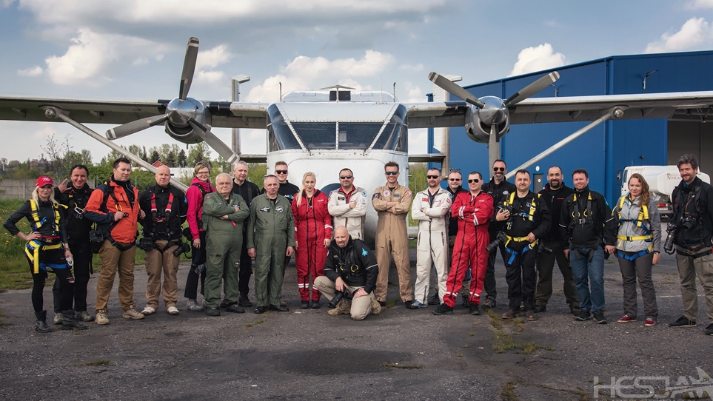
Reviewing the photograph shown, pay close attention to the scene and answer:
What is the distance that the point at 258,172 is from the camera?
50.2 metres

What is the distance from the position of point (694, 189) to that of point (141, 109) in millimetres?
10789

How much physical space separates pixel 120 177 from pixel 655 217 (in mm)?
6228

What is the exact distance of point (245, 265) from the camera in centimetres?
750

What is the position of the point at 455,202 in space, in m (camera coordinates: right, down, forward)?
(1.29, 0.02, 7.11)

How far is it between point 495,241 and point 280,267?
2795 millimetres

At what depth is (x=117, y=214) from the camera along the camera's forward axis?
642 cm

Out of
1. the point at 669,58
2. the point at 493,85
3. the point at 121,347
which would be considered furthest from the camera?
the point at 493,85

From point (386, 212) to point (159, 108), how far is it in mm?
7181

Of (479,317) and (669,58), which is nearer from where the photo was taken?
(479,317)

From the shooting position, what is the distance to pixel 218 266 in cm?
694

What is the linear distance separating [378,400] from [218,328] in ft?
9.43

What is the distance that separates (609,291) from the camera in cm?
847

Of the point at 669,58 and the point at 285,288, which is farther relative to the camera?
the point at 669,58

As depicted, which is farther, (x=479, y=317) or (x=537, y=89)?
(x=537, y=89)

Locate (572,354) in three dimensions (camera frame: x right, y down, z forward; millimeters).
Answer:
(2045, 1460, 5171)

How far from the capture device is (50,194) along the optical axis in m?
6.14

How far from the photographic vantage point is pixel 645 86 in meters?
24.9

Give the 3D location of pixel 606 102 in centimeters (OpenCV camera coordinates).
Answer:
(556, -219, 1213)

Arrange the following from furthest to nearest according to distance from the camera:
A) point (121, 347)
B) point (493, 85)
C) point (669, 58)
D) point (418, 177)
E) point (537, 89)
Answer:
1. point (418, 177)
2. point (493, 85)
3. point (669, 58)
4. point (537, 89)
5. point (121, 347)

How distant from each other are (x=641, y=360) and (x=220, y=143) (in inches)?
323

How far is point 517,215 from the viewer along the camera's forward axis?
6.70 m

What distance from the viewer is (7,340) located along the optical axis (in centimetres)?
576
